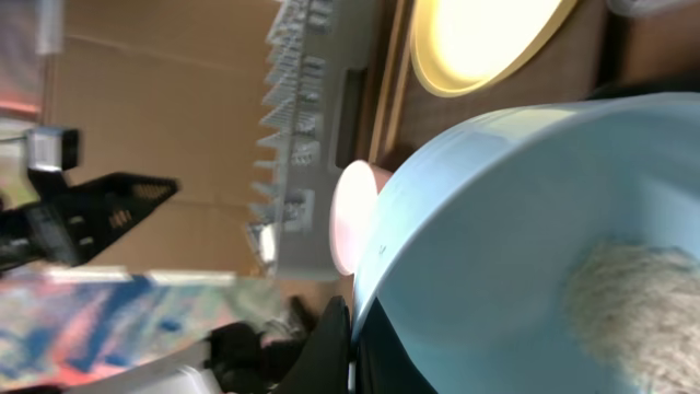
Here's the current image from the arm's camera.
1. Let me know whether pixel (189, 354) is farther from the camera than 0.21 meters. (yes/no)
Yes
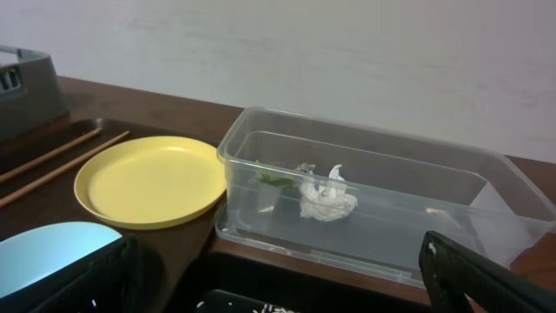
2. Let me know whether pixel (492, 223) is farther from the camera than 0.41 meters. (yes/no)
No
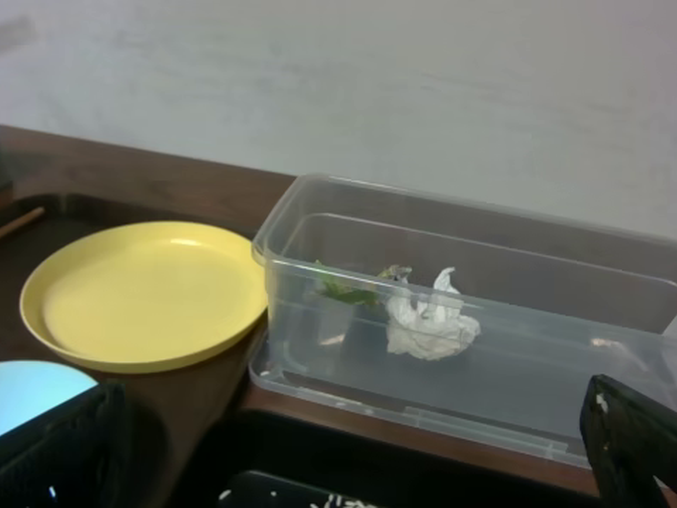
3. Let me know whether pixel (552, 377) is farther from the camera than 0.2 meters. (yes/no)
Yes
